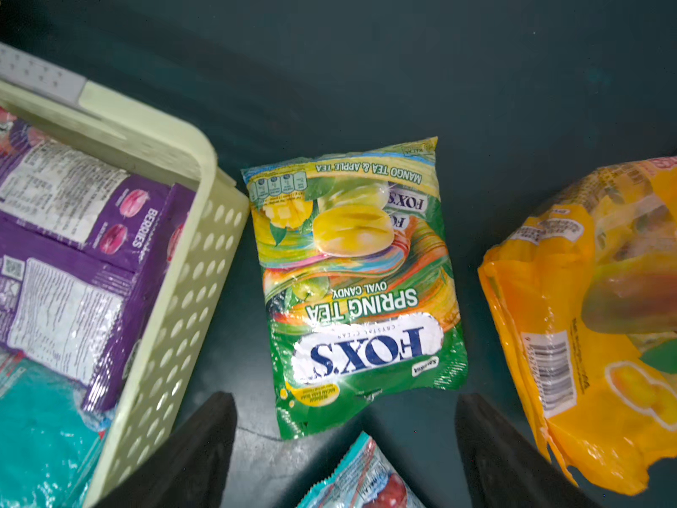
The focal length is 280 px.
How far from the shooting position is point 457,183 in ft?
0.706

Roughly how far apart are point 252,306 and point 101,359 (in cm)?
8.9

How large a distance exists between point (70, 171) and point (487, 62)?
29.6cm

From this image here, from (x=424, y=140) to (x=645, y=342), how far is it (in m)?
0.170

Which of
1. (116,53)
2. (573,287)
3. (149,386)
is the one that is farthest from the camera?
(116,53)

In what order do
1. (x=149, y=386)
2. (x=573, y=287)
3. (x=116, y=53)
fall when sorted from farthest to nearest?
(x=116, y=53)
(x=573, y=287)
(x=149, y=386)

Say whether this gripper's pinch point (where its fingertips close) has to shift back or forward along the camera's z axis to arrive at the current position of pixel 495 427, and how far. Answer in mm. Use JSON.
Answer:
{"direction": "back", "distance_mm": 26}

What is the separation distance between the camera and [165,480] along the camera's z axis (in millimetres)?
63

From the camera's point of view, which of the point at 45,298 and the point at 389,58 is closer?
the point at 45,298

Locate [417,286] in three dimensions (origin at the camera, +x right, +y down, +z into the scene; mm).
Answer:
(54, 21, 193)

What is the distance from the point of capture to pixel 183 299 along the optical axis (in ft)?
0.449

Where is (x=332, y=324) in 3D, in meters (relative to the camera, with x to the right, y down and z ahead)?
(-0.003, 0.044, 0.193)

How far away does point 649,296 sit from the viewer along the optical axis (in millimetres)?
162

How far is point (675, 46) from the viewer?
8.67 inches

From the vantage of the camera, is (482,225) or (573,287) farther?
(482,225)

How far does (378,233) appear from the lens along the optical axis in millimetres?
193

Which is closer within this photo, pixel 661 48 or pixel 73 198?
pixel 73 198

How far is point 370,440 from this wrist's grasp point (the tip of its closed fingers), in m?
0.122

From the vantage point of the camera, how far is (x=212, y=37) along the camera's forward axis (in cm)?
21.3

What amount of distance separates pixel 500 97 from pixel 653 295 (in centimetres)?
15.6

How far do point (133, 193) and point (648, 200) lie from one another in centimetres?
30.7

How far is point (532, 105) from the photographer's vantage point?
217 millimetres

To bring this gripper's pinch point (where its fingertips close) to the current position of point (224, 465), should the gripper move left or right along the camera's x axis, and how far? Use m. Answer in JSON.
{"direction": "left", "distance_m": 0.036}

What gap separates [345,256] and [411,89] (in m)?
0.132

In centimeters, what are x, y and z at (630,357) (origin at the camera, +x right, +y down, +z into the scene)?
(16.4, 5.4, 15.9)

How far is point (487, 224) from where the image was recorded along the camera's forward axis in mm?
215

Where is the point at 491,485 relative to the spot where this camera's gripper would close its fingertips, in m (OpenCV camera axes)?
(0.035, 0.003, -0.027)
